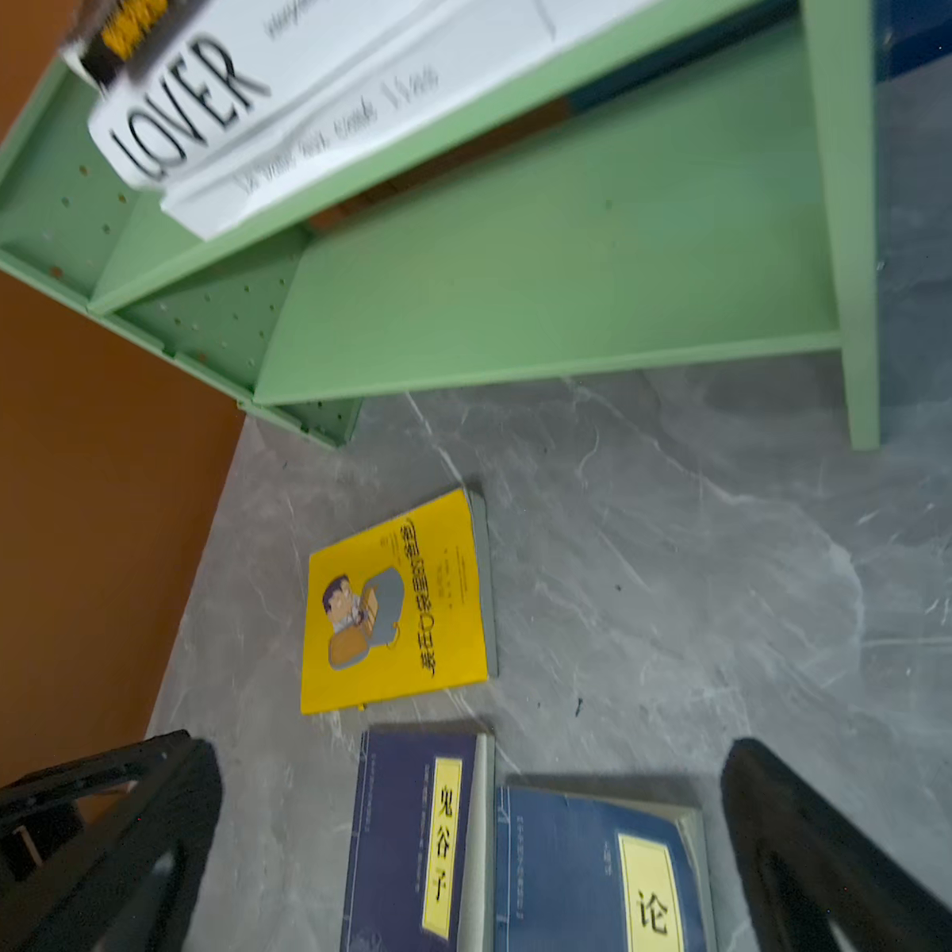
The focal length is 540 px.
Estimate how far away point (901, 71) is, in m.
0.383
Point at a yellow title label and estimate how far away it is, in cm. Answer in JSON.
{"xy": [446, 844], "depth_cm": 36.1}
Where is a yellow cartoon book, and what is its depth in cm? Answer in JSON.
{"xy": [398, 586], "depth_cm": 47.4}
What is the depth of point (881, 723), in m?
0.266
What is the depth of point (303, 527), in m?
0.619
